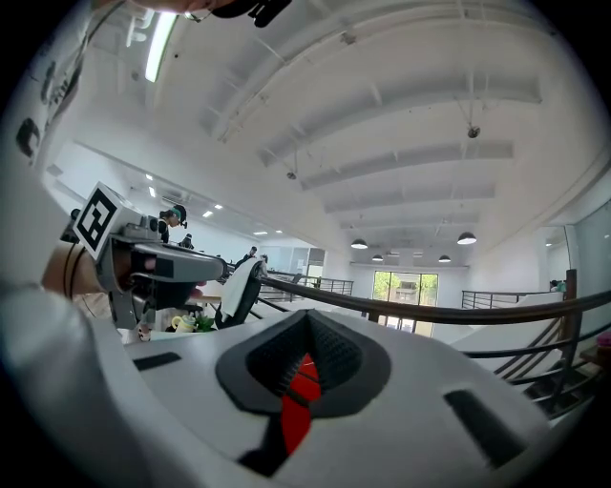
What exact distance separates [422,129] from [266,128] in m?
3.014

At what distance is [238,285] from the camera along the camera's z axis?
1.037m

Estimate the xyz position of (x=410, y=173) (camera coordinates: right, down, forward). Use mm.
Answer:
(2643, -1688, 3011)

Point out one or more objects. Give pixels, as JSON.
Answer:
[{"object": "red strip", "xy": [302, 383]}]

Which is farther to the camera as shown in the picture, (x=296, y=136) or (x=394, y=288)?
(x=394, y=288)

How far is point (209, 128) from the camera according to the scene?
2.151 metres

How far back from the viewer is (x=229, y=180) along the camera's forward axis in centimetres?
292.6

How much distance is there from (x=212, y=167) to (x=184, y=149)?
68.6cm

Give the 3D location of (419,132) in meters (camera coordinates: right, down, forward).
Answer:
(2.127, -2.032, 1.923)

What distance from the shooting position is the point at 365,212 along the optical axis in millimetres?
5169

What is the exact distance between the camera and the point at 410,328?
226.24 inches

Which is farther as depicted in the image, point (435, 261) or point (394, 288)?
point (394, 288)

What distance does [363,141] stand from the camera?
2540mm

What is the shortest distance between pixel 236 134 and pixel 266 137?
652mm

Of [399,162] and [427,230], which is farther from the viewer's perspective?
[427,230]

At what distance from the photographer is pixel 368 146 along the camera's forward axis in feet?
8.597

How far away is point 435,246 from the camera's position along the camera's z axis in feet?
17.925

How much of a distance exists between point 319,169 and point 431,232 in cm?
523.2
